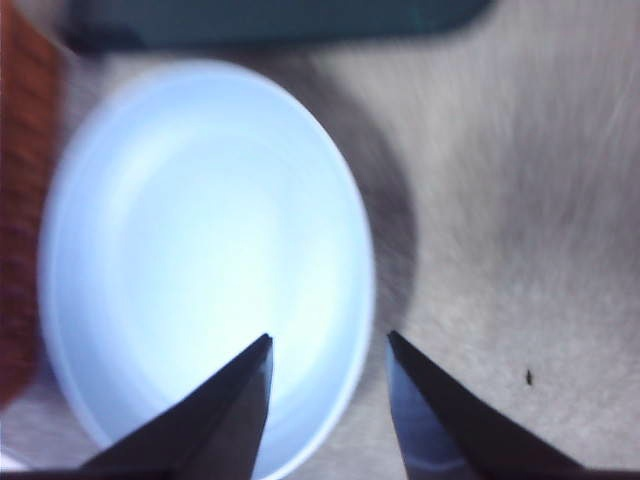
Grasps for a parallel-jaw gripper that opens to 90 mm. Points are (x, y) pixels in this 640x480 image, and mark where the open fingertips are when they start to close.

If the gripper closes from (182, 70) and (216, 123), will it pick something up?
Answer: No

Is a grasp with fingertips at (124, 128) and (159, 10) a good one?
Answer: No

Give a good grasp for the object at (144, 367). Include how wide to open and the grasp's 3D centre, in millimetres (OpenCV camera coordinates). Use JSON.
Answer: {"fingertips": [[193, 133], [204, 58]], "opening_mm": 38, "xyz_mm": [-66, -73, 232]}

